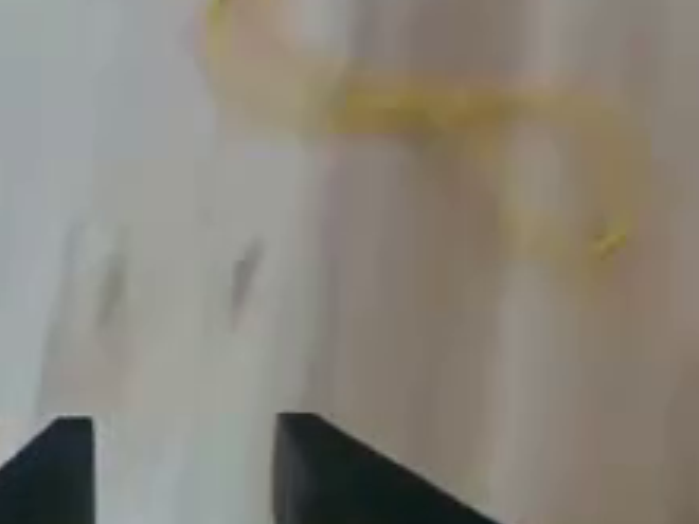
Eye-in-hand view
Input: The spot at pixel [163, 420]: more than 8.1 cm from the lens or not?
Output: yes
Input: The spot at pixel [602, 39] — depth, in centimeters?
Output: approximately 23.0 cm
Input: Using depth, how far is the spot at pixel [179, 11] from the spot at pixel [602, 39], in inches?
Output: approximately 3.5 in
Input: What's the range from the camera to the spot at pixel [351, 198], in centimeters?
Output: approximately 21.6 cm
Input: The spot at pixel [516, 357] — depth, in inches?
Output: approximately 8.2 in
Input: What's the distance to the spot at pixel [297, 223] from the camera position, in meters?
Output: approximately 0.214 m
